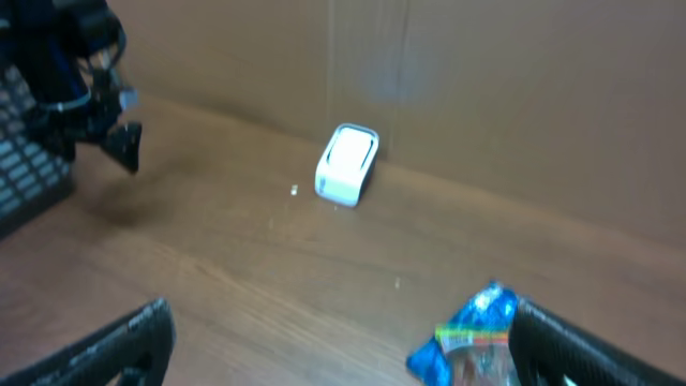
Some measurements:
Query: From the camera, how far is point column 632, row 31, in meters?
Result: Roughly 0.45m.
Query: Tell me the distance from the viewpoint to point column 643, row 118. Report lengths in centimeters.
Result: Around 51cm.
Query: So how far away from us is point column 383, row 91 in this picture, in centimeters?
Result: Estimated at 66cm.
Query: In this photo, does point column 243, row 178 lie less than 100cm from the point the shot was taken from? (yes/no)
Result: Yes
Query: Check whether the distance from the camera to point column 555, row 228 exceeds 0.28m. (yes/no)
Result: Yes
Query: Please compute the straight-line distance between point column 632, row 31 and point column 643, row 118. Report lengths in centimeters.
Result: Somewhere around 13cm.
